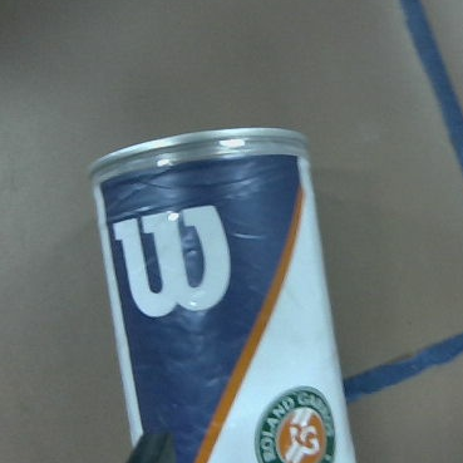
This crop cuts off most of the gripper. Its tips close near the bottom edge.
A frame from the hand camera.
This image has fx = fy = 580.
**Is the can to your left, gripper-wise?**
Yep

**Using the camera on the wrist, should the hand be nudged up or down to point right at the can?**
Up

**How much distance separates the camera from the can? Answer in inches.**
6.7 inches

